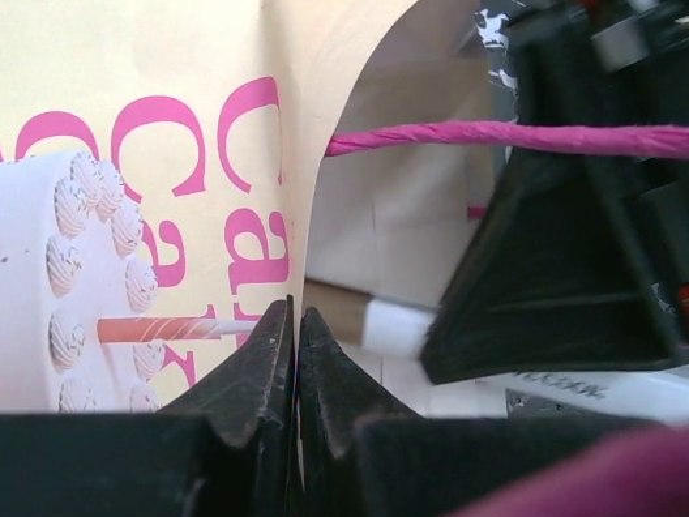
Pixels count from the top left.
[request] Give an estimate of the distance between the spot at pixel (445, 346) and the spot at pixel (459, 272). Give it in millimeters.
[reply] about 26 millimeters
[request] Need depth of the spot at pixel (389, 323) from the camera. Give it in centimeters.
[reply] about 20.4 centimeters
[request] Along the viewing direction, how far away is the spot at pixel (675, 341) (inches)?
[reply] about 6.0 inches
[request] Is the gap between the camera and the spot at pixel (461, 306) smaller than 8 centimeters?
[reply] no
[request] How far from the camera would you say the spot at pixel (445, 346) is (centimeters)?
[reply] about 18.8 centimeters
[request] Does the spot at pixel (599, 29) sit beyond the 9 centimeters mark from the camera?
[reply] yes
